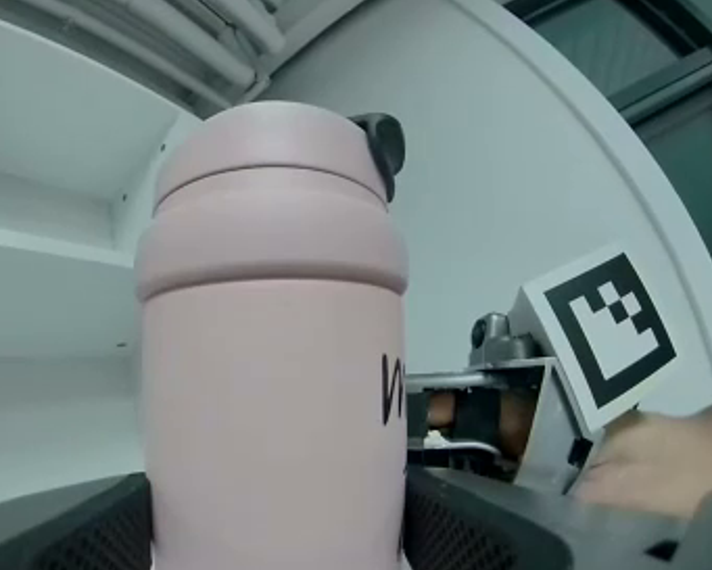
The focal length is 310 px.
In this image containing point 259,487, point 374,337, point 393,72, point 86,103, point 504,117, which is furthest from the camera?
point 393,72

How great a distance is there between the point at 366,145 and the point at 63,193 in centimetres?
57.4

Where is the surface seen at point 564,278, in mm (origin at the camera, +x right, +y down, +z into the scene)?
(89, -4, 129)

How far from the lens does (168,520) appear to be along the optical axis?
55 millimetres

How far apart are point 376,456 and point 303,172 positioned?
0.070m

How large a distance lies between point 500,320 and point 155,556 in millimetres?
194

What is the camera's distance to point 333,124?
86 millimetres

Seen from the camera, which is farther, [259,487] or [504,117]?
[504,117]

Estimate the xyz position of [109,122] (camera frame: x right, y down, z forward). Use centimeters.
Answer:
(-34.0, -25.4, 34.9)

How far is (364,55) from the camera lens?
1066 millimetres

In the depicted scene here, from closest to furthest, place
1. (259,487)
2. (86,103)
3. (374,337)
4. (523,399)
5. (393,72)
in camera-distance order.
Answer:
(259,487), (374,337), (523,399), (86,103), (393,72)

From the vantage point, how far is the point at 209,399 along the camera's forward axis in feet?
0.190

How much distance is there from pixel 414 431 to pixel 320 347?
0.089 m

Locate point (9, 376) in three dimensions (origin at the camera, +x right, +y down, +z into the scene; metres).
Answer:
(-0.391, 0.098, 0.215)

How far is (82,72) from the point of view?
27.1 cm

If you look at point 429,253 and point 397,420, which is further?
point 429,253

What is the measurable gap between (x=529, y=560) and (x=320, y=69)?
4.626ft

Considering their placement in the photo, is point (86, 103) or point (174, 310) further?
point (86, 103)

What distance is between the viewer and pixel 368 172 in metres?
0.092

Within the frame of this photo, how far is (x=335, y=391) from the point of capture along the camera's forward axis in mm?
65

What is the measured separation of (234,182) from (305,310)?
1.40 inches

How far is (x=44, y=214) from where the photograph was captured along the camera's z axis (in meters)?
0.339

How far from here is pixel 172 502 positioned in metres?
0.055
